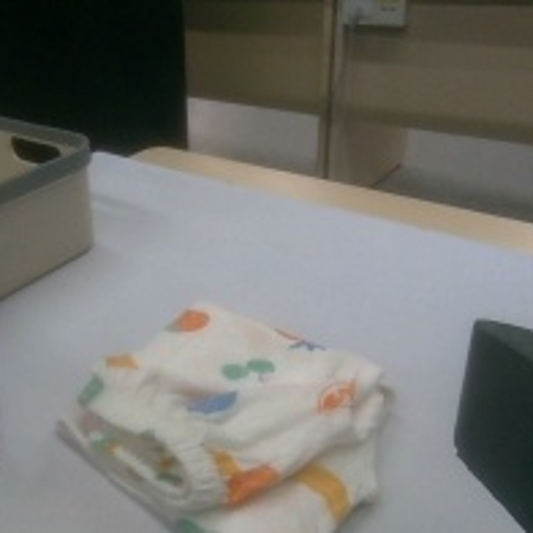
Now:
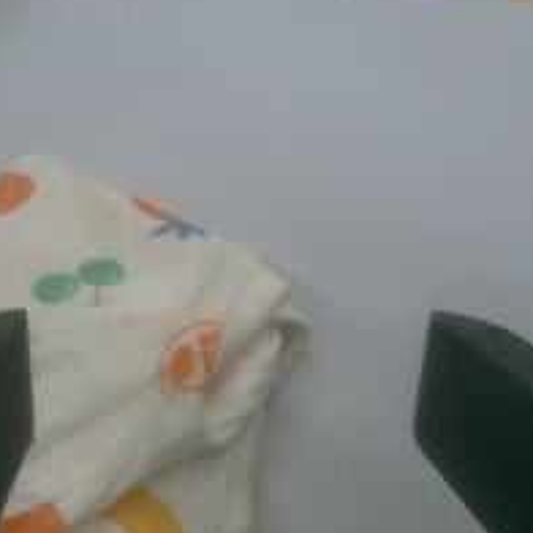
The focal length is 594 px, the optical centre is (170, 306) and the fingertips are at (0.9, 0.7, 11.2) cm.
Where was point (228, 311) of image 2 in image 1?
[355, 378]
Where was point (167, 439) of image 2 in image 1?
[333, 430]
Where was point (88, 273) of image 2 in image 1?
[253, 365]
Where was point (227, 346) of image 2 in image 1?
[358, 391]
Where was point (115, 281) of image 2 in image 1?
[271, 370]
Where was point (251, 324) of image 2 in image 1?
[368, 385]
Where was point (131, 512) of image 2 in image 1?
[309, 477]
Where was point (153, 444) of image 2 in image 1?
[324, 434]
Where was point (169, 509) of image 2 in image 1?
[333, 474]
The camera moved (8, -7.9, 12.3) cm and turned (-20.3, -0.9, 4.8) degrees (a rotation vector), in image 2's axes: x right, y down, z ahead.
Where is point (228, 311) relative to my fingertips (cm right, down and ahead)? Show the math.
Match in image 1: (355, 378)
Lens distortion: small
Without the rotation = (355, 378) rotated by (20.3, 0.9, -4.8) degrees = (367, 148)
Shift in y = 148 - 311 = -163 px
Pixels from centre = 148 - 306 = -158 px
Depth = (focal length * move down - pixels from centre * move ahead) / shift = (594 * (-7.9) - (-158) * 12.3) / (-163) = (-4692.6 - (-1943.4)) / (-163) = -2749.2 / (-163) = 16.9 cm
Right of the camera = (x - centre x) * depth / focal length = (228 - 170) * 16.9 / 594 = 1.7 cm
Down from the camera = (y - centre y) * depth / focal length = (311 - 306) * 16.9 / 594 = 0.1 cm
From the fingertips = (right, down, depth) - fingertips = (1.7, 0.1, 16.9) - (0.9, 0.7, 11.2) = (0.8, -0.6, 5.7) cm
Is that point where the fingertips would close? no
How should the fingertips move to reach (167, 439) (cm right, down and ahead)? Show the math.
Match in image 1: (333, 430)
Lens distortion: small
Without the rotation = (333, 430) rotated by (20.3, 0.9, -4.8) degrees = (343, 203)
Shift in y = 203 - 439 = -236 px
Pixels from centre = 203 - 306 = -103 px
Depth = (focal length * move down - pixels from centre * move ahead) / shift = (594 * (-7.9) - (-103) * 12.3) / (-236) = (-4692.6 - (-1266.9)) / (-236) = -3425.7 / (-236) = 14.5 cm
Right of the camera = (x - centre x) * depth / focal length = (167 - 170) * 14.5 / 594 = -0.1 cm
Down from the camera = (y - centre y) * depth / focal length = (439 - 306) * 14.5 / 594 = 3.2 cm
From the fingertips = (right, down, depth) - fingertips = (-0.1, 3.2, 14.5) - (0.9, 0.7, 11.2) = (-1.0, 2.5, 3.3) cm
Is that point where the fingertips would close? no
